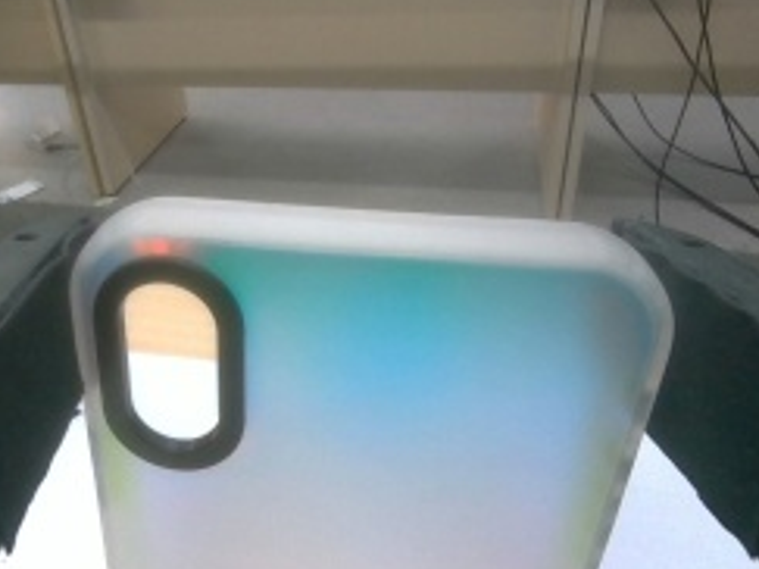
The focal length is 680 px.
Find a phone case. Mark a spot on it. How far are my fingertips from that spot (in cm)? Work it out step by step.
Where the fingertips would meet: at (338, 260), depth ≈ 11.2 cm
Phone case: at (441, 345), depth ≈ 7.2 cm
Forward = object depth - fingertip depth = 7.2 - 11.2 = -4.0 cm
Right of the fingertips ≈ 0.8 cm
Down from the fingertips ≈ 0.6 cm
Distance = √(forward² + right² + down²) = √((-4.0)² + 0.8² + 0.6²) = 4.1 cm
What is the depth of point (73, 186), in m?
1.964
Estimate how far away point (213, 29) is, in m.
1.596
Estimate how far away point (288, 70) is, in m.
1.618
